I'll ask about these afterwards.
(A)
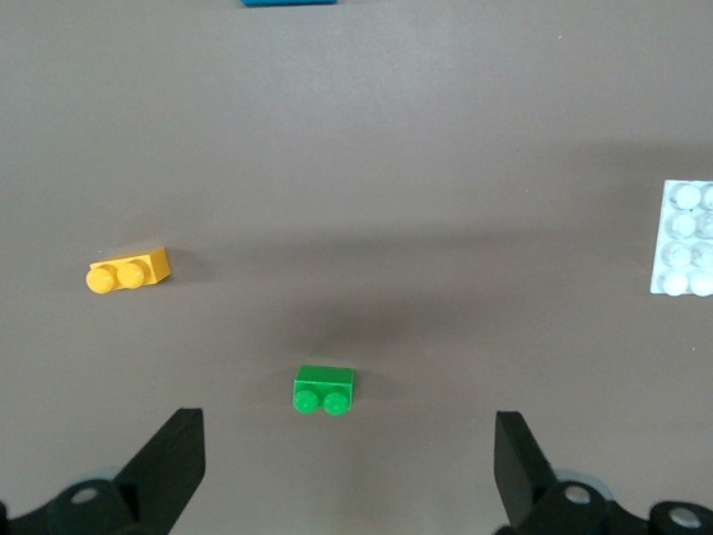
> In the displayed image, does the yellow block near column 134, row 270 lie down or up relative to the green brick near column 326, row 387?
up
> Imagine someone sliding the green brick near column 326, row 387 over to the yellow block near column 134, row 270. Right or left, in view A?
left
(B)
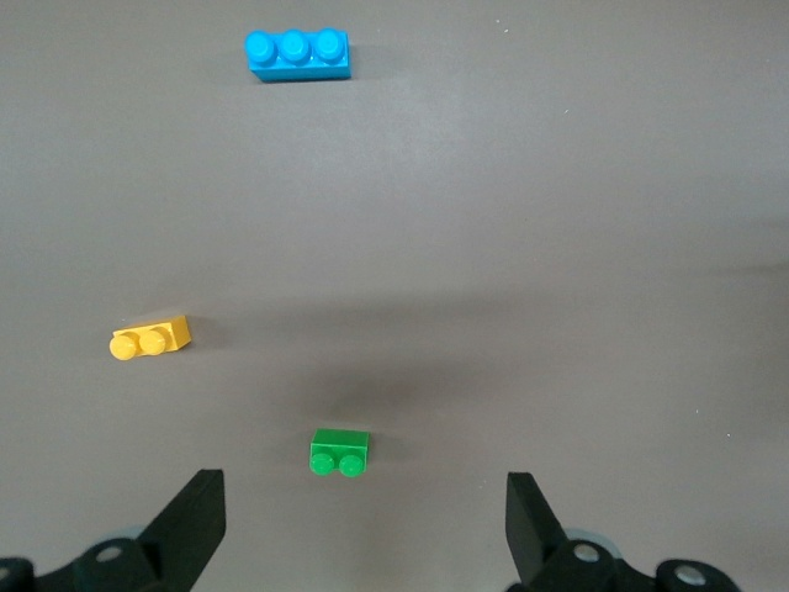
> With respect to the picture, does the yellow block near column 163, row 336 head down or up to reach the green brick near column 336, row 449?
down
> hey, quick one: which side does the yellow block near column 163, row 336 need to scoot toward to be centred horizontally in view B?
right
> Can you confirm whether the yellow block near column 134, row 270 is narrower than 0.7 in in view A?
No
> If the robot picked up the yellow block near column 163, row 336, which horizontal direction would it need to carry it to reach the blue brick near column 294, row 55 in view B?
right
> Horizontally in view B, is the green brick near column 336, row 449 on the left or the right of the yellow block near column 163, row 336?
right
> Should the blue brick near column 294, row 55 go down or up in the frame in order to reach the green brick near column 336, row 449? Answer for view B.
down
